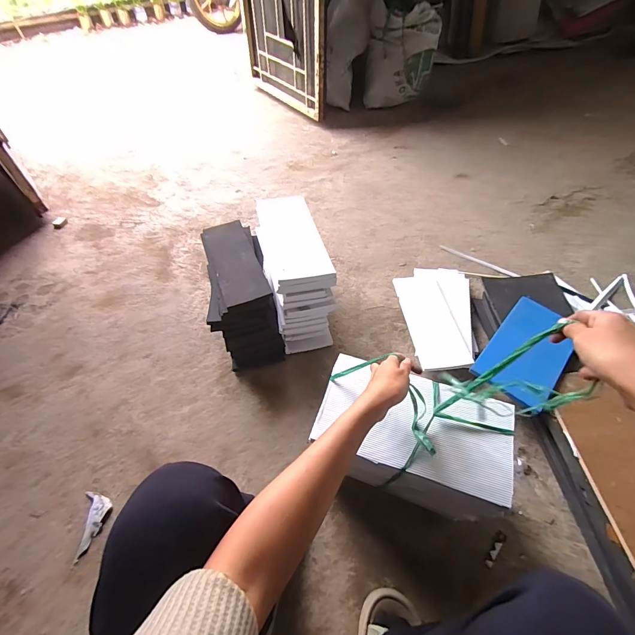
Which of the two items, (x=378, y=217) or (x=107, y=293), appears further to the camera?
(x=378, y=217)

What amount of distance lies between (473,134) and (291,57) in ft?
3.123

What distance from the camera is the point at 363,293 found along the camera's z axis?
1007 mm

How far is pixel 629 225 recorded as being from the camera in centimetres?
120.3

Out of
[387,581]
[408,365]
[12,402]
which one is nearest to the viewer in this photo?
[408,365]

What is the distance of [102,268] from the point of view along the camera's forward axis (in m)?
1.112

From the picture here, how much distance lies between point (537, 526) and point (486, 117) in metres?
1.849

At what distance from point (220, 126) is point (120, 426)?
173.1 cm

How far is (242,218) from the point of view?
1.253 metres

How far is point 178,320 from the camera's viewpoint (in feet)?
3.155

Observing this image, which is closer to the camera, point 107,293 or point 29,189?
point 107,293

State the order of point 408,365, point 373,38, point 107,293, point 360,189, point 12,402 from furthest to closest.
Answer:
point 373,38 → point 360,189 → point 107,293 → point 12,402 → point 408,365

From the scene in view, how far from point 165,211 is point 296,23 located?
1.059m

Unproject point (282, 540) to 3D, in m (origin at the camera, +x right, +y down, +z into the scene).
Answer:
(-0.029, 0.183, 0.286)

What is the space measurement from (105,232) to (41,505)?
0.903 m

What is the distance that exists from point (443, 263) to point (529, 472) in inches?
24.13

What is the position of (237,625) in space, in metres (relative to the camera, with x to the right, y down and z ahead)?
(-0.051, 0.196, 0.222)

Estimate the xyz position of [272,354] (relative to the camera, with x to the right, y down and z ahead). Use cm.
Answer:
(-11.1, 9.1, 86.2)

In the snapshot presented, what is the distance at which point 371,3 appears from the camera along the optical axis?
5.895 ft

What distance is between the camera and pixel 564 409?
71.7cm

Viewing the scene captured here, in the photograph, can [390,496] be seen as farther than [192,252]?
No

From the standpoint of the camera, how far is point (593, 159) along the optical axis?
4.901 ft

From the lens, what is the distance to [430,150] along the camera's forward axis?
5.157ft
